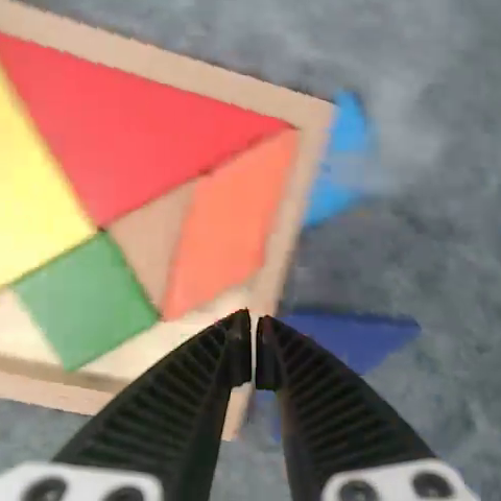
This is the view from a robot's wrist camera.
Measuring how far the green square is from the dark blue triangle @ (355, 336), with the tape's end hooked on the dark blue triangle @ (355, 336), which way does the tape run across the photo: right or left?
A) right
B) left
B
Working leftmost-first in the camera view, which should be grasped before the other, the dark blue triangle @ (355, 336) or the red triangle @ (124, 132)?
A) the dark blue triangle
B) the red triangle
B
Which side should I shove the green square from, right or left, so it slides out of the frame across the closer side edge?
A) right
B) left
A
